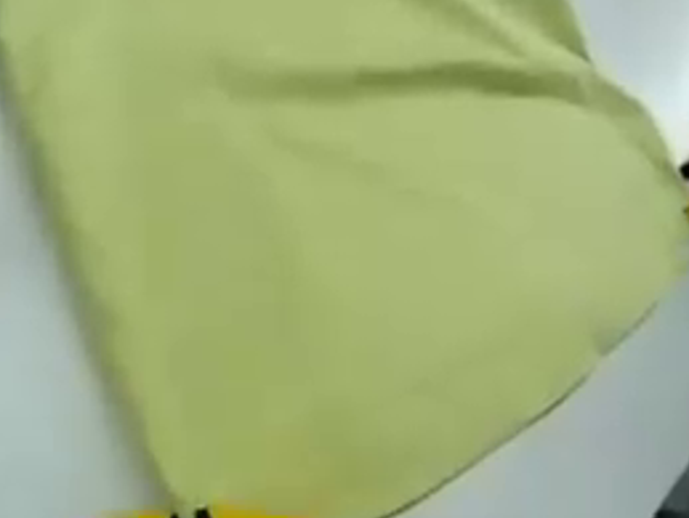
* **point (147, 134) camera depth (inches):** 6.5
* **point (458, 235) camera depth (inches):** 7.9
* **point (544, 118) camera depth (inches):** 10.6
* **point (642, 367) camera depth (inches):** 8.6
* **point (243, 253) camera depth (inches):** 6.2
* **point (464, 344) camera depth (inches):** 7.0
